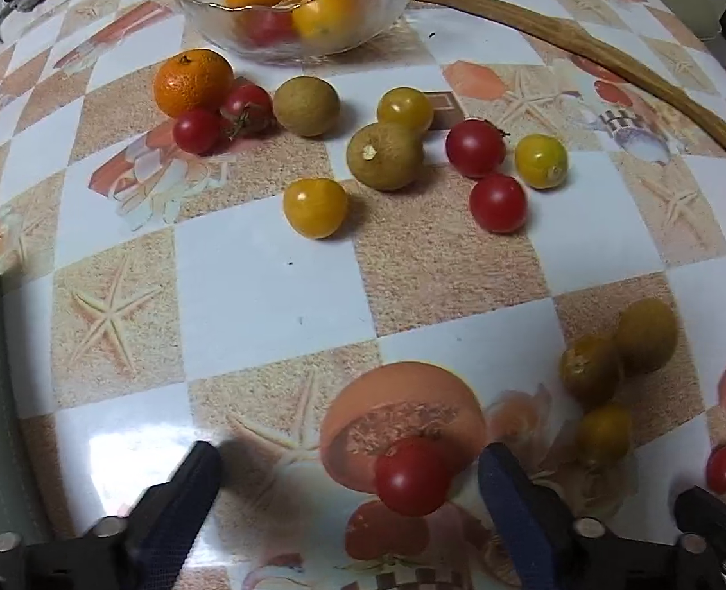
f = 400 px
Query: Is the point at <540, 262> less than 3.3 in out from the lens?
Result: no
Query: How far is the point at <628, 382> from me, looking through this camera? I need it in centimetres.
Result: Roughly 12.2 cm from the viewpoint.
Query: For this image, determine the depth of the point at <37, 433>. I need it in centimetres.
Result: Estimated at 11.5 cm.
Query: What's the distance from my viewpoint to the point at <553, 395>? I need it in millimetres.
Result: Approximately 121 mm.
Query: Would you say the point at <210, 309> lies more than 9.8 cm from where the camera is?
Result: yes
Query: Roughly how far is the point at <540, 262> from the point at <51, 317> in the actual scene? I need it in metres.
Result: About 0.201 m apart.
